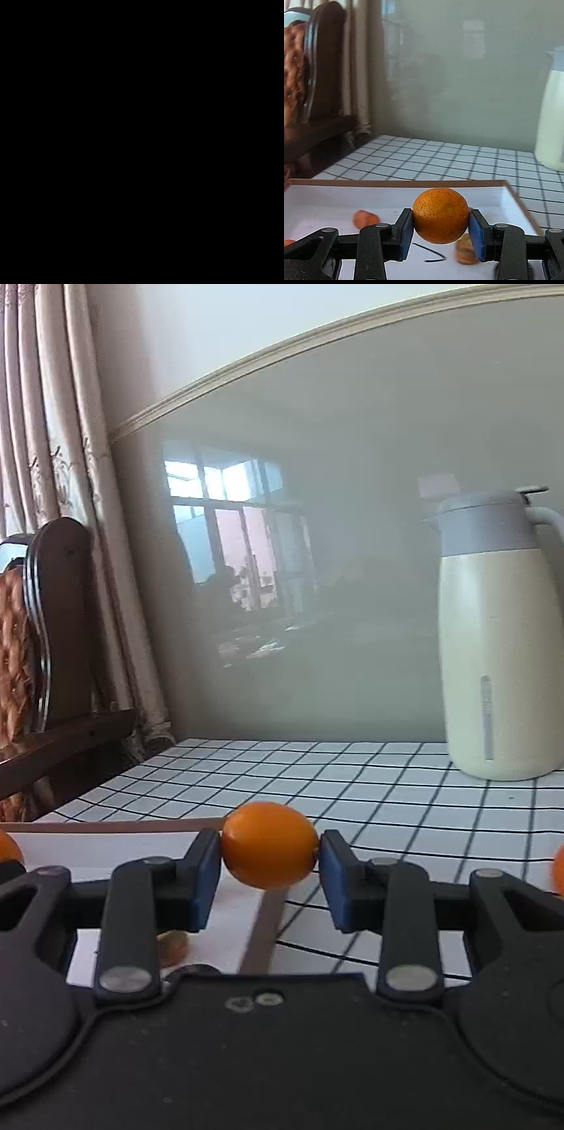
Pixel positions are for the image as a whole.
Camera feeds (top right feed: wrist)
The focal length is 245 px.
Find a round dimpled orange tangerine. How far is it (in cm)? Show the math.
Pixel: (440, 215)
Endpoints: (440, 187), (440, 244)
Size in the image = 244 − 187 = 57 px
Actual size ≈ 3.4 cm
Depth = focal length × actual size ÷ size in the image = 245 × 3.4 ÷ 57 = 14.6 cm
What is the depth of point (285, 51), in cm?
53.5
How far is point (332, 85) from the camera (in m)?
0.618
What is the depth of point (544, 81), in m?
0.574
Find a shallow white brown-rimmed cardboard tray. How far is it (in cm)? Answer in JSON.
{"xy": [510, 195], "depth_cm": 32.7}
